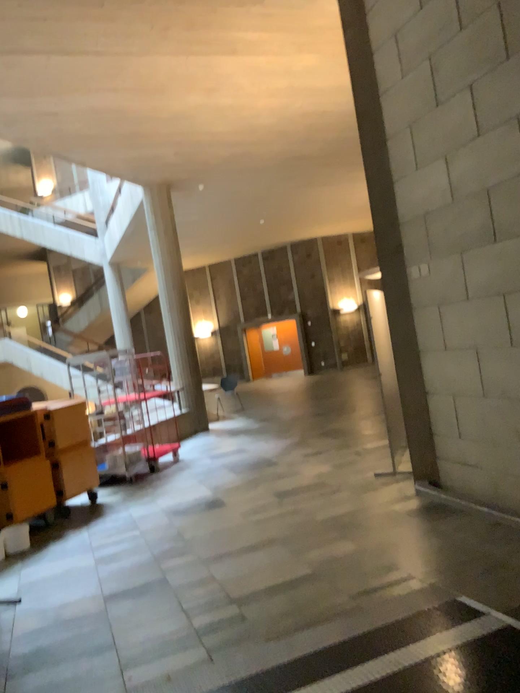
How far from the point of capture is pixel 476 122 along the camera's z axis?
423cm

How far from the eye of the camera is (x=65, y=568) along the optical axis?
477cm

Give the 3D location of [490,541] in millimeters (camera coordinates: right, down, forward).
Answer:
(1558, 1339, 3955)

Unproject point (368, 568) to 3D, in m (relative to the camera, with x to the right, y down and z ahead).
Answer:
(0.71, 1.48, 3.84)

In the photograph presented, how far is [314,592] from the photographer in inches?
143

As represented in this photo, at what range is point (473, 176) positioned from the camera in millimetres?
4355

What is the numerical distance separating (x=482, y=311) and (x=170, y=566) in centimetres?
310

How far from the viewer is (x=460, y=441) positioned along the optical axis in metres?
4.89

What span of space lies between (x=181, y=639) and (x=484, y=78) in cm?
417

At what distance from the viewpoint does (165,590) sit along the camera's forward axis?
4.04 meters

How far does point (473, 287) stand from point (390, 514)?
1.96 m

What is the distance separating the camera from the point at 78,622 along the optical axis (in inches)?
148

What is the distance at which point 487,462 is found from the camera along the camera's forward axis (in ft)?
15.1

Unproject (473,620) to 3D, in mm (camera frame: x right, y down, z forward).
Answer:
(1087, 1407, 2971)

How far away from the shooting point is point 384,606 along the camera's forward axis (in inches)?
129
